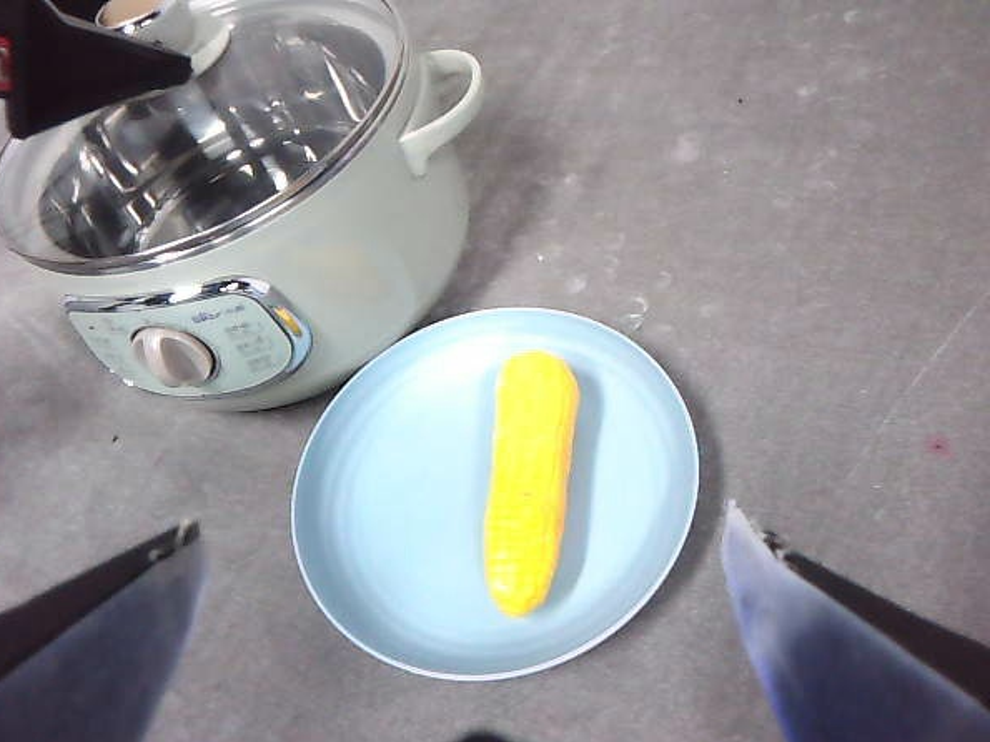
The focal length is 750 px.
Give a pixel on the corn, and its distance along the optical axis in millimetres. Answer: column 531, row 478, 337 millimeters
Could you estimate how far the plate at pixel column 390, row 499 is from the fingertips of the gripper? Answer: 260 millimeters
